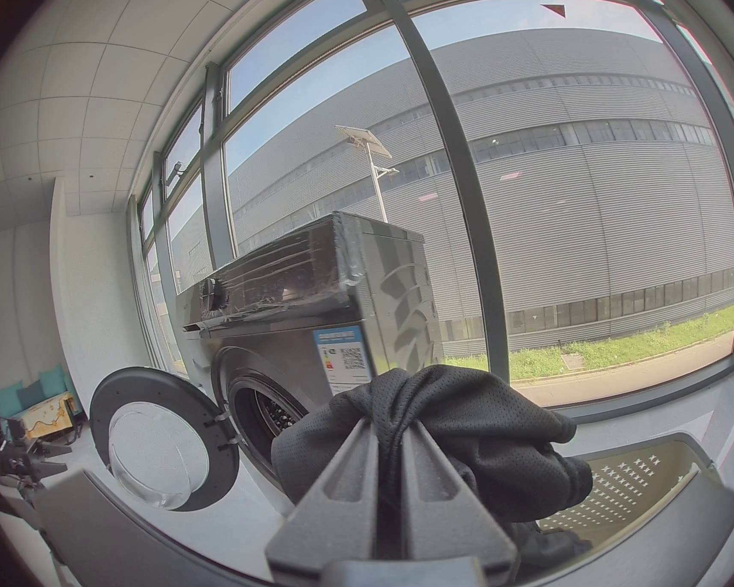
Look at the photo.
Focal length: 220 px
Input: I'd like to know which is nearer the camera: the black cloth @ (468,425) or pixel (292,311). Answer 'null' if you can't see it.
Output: The black cloth @ (468,425).
